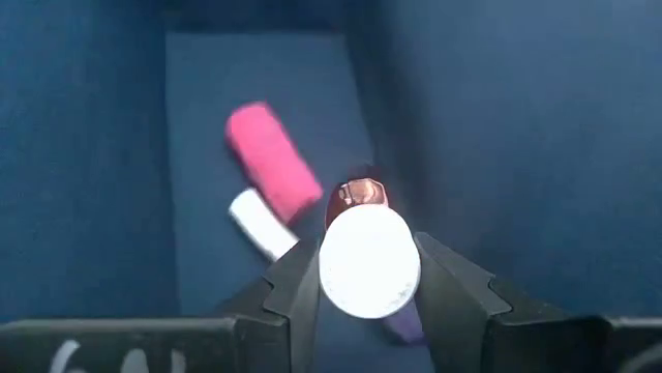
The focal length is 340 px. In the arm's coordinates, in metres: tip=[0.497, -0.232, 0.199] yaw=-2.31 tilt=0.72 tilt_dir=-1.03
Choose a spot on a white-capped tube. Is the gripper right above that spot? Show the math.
White-capped tube: at (369, 260)
Going straight down, the gripper lands at: (364, 244)
Error right in the image ≈ -0.006 m
Error up in the image ≈ -0.007 m
Image right, in the arm's axes = (cos(yaw), sin(yaw)) = (cos(-2.31), sin(-2.31)) = (-0.674, -0.739)
Image up, in the arm's axes = (-sin(yaw), cos(yaw)) = (0.739, -0.674)
Move = error right × image right + error up × image up = -0.006 × (-0.674, -0.739) + (-0.007) × (0.739, -0.674) = (-0.001, 0.009) m
Target = tip + move = (0.497, -0.232) + (-0.001, 0.009) = (0.496, -0.223) m
Distance to move = √((-0.001)² + 0.009²) = 0.009 m
Lined up (within 0.02 m)? 0.009 < 0.02, so yes
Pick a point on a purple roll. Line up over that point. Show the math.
Purple roll: at (403, 323)
Going straight down, the gripper lands at: (364, 244)
Error right in the image ≈ 0.081 m
Error up in the image ≈ -0.033 m
Image right, in the arm's axes = (cos(yaw), sin(yaw)) = (cos(-2.31), sin(-2.31)) = (-0.674, -0.739)
Image up, in the arm's axes = (-sin(yaw), cos(yaw)) = (0.739, -0.674)
Move = error right × image right + error up × image up = 0.081 × (-0.674, -0.739) + (-0.033) × (0.739, -0.674) = (-0.079, -0.038) m
Target = tip + move = (0.497, -0.232) + (-0.079, -0.038) = (0.418, -0.270) m
Distance to move = √((-0.079)² + (-0.038)²) = 0.088 m
Lined up already (within 0.02 m)? 0.088 ≥ 0.02, so no
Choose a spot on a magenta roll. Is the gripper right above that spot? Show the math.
Magenta roll: at (271, 160)
Going straight down, the gripper lands at: (364, 244)
Error right in the image ≈ -0.024 m
Error up in the image ≈ 0.095 m
Image right, in the arm's axes = (cos(yaw), sin(yaw)) = (cos(-2.31), sin(-2.31)) = (-0.674, -0.739)
Image up, in the arm's axes = (-sin(yaw), cos(yaw)) = (0.739, -0.674)
Move = error right × image right + error up × image up = -0.024 × (-0.674, -0.739) + 0.095 × (0.739, -0.674) = (0.086, -0.046) m
Target = tip + move = (0.497, -0.232) + (0.086, -0.046) = (0.583, -0.278) m
Distance to move = √(0.086² + (-0.046)²) = 0.098 m
Lined up (within 0.02 m)? 0.098 ≥ 0.02, so no
